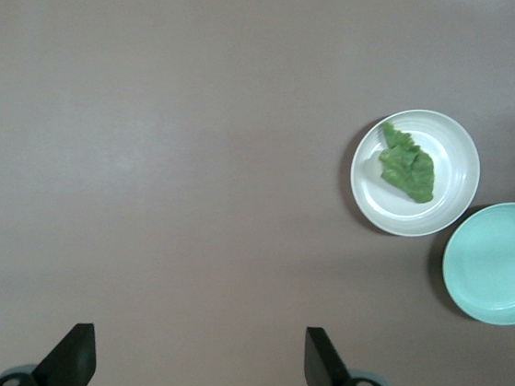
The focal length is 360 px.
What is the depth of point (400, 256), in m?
0.593
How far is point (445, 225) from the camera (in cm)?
56.1
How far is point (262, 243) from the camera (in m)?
0.600
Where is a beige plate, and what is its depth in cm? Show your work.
Pixel: (455, 182)
Edges: (350, 173), (479, 173)
Apparent span = 479 - 350 = 129 px
True span ≈ 19.9 cm
Distance = focal length · true span / apparent span = 360 · 19.9 / 129 = 55.5 cm
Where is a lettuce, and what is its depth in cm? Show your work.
Pixel: (407, 164)
Edges: (391, 184), (418, 145)
Apparent span = √((418 - 391)² + (184 - 145)²) = 47 px
True span ≈ 7.4 cm
Distance = focal length · true span / apparent span = 360 · 7.4 / 47 = 56.7 cm
